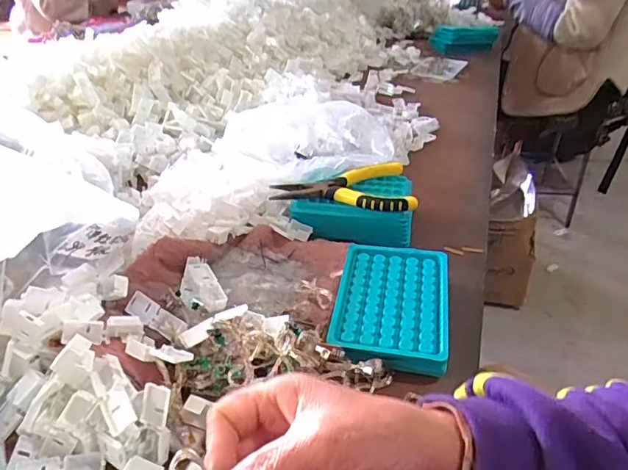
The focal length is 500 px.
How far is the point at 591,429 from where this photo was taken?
0.270 m

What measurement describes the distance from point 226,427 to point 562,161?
227.1cm

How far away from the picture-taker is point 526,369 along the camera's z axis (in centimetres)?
130.5

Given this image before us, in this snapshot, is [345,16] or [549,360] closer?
[345,16]

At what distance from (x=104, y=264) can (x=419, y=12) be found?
108.8 centimetres

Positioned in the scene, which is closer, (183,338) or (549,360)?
(183,338)

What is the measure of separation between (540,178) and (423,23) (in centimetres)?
124.9

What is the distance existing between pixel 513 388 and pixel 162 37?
0.823 m

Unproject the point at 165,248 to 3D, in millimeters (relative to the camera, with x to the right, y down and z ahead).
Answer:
(-140, 13, 476)

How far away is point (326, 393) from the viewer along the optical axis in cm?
25.6

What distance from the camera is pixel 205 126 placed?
0.765m

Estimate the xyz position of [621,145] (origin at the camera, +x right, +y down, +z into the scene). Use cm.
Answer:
(129.0, -37.5, 211.3)

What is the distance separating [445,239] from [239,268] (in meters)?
0.232

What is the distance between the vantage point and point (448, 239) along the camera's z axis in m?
0.562

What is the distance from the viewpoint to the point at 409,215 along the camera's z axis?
53.2cm

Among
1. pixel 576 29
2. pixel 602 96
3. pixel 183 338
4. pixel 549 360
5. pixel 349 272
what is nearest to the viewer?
pixel 183 338

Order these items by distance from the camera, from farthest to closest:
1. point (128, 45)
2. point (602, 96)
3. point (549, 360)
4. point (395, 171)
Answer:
point (602, 96)
point (549, 360)
point (128, 45)
point (395, 171)

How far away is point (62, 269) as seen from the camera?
16.42 inches

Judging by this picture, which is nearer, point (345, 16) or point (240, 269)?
point (240, 269)

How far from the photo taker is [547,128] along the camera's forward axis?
5.841ft

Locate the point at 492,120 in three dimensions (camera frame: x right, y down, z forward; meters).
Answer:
(0.299, -0.192, 0.843)

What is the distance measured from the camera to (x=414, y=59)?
1106mm

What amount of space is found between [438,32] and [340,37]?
0.291 metres
